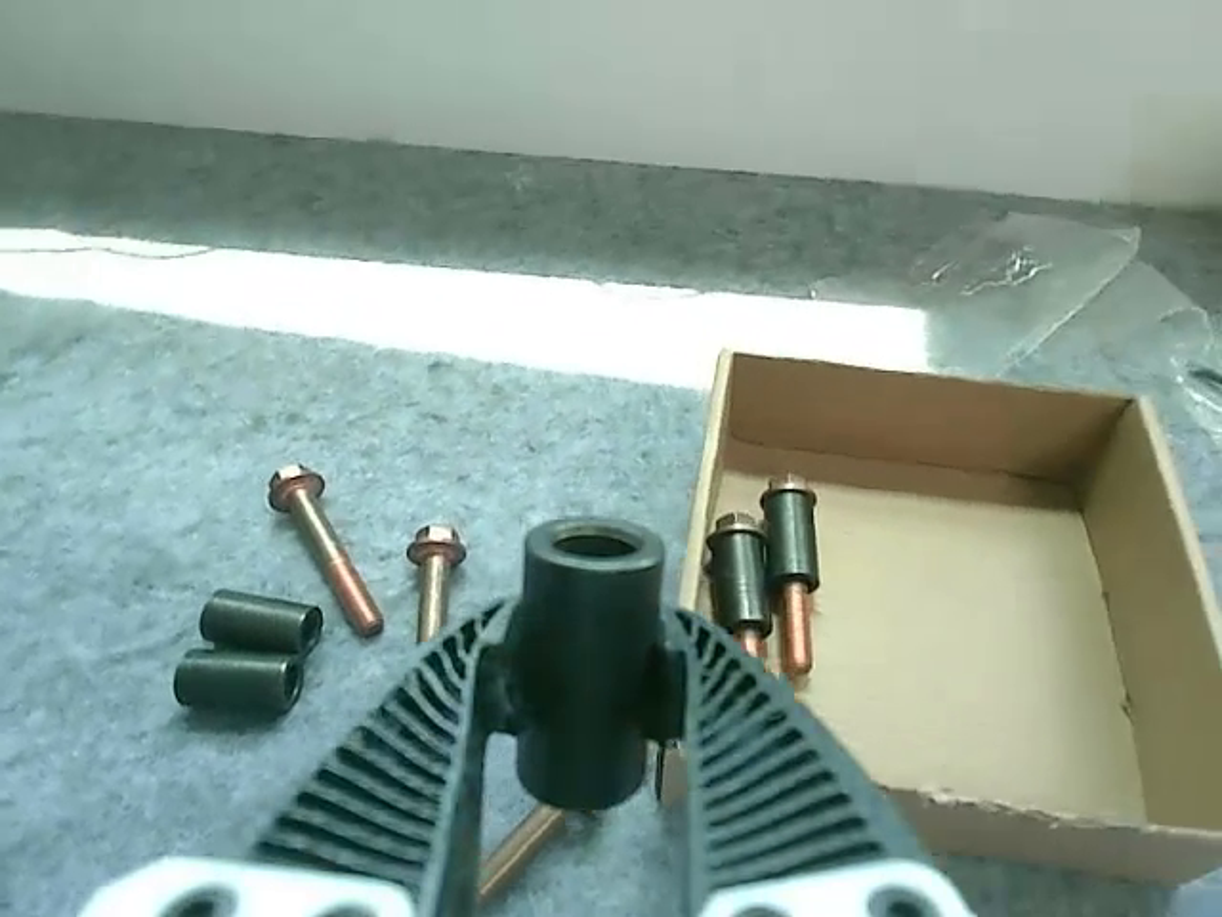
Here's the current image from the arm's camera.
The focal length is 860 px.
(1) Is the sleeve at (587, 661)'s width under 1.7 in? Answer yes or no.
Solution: yes
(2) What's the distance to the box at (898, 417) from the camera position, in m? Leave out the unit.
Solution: 0.327
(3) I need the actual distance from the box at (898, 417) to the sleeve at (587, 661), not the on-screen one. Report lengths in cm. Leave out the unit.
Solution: 24.2
